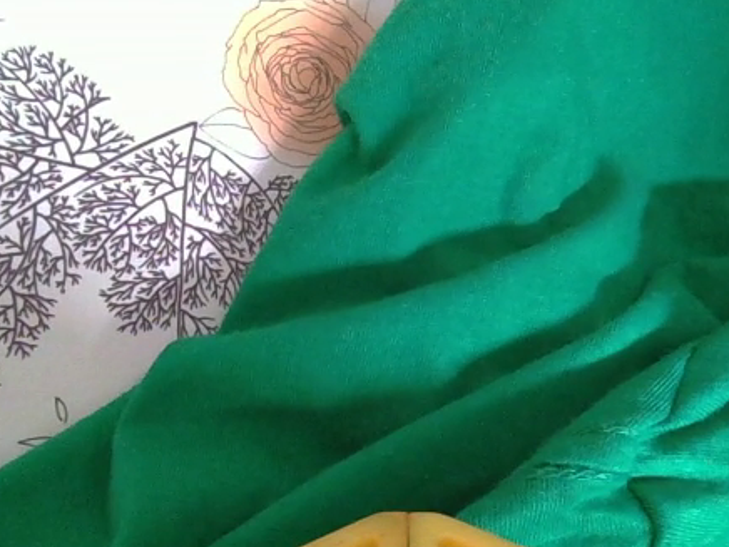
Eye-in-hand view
Give the depth of point [346, 318] relative to the camera.
116 mm.

Camera distance of the t-shirt seen at [607, 206]?
141 mm.

Please identify which of point [142, 223] and point [594, 494] is nearest the camera.
Point [594, 494].

